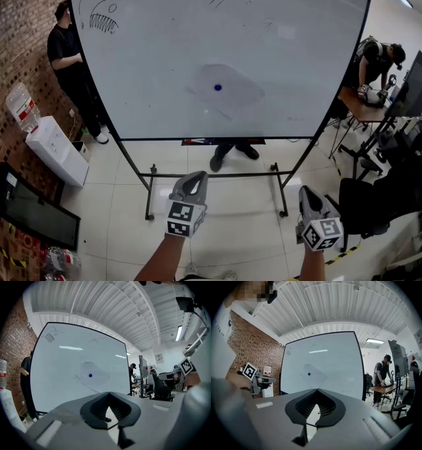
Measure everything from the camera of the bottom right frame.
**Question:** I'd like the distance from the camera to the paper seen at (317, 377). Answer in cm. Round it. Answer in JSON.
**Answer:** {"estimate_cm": 55}

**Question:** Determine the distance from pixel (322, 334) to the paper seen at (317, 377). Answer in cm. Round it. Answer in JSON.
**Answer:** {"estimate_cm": 59}

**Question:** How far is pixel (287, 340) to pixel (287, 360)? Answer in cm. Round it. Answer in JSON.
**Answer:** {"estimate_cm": 234}

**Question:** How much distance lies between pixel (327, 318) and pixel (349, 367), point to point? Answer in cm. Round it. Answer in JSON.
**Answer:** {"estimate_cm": 171}

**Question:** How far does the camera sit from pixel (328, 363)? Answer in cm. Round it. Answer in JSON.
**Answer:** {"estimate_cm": 54}

